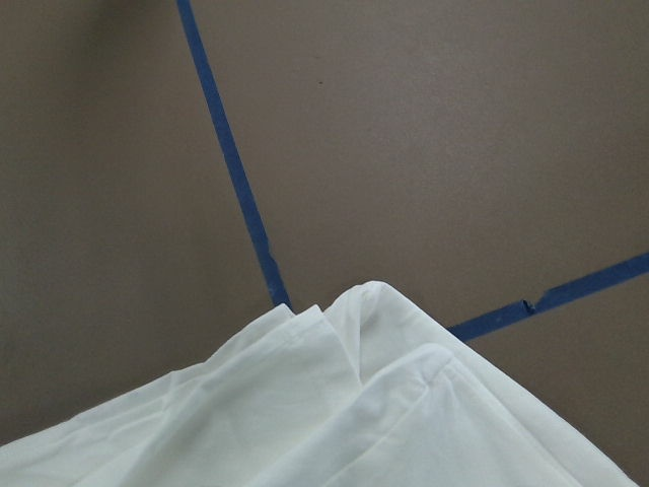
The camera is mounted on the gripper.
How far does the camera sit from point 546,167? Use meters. ~0.274 meters
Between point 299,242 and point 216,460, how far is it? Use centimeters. ~12.9 centimeters
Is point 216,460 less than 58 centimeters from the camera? Yes
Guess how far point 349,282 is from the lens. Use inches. ~10.8 inches
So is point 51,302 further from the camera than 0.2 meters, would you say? Yes
